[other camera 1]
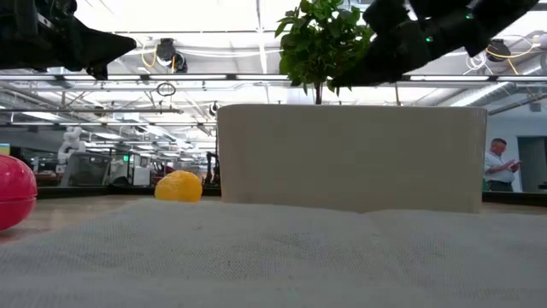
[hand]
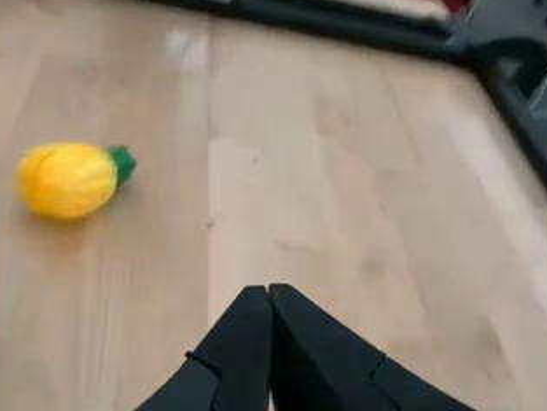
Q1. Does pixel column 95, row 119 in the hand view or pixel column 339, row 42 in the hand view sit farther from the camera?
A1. pixel column 339, row 42 in the hand view

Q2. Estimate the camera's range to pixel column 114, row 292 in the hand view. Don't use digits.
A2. twelve inches

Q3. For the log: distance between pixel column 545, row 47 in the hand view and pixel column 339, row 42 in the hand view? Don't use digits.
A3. nine inches

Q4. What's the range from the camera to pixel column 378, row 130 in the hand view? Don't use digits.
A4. twenty inches

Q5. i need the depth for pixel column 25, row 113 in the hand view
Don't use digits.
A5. sixteen inches

